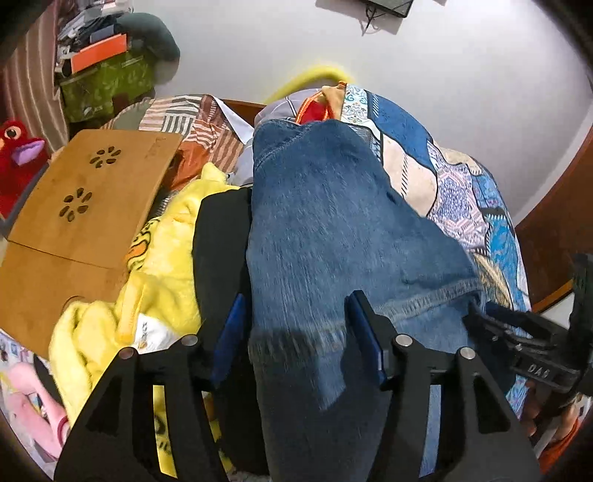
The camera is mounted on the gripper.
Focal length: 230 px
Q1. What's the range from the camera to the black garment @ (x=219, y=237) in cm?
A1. 16.7

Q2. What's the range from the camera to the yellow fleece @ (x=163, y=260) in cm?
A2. 21.5

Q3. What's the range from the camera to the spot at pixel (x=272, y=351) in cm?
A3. 9.2

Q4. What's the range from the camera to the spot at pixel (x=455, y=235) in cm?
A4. 35.6

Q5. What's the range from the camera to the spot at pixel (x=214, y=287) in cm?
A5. 14.9

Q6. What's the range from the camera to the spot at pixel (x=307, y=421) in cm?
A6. 7.6

